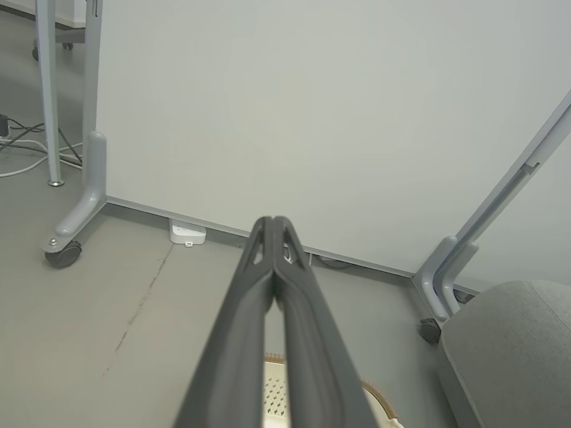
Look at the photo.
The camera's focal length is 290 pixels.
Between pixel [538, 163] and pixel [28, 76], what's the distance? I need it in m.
2.060
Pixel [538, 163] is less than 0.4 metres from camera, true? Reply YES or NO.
NO.
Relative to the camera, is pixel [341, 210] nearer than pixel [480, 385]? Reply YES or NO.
NO.
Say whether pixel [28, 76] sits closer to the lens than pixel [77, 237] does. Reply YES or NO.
NO.
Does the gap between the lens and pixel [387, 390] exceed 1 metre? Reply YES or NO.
NO.
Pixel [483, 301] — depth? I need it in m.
0.599
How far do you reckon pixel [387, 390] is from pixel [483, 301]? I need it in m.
0.281
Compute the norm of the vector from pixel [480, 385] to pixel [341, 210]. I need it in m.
0.455
